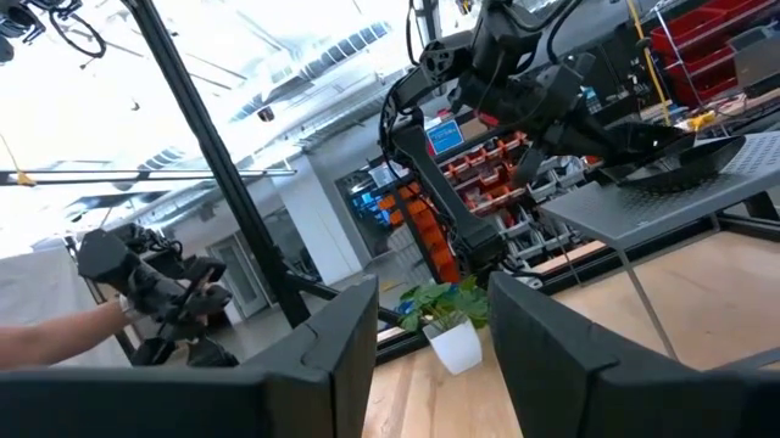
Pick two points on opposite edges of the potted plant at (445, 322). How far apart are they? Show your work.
Physical size ≈ 13.3 cm
Edges: (439, 285), (455, 373)
Size in pixels = sqrt((455 - 439)^2 + (373 - 285)^2) = 89 px
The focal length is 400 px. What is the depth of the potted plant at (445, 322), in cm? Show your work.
Distance = focal length * physical size / size in pixels = 400 * 13.3 / 89 = 59.8 cm
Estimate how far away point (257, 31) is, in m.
3.57
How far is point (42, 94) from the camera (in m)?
3.03
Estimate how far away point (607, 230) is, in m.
0.39
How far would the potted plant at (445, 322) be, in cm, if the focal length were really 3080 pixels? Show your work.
Distance = focal length * physical size / size in pixels = 3080 * 13.3 / 89 = 460.3 cm
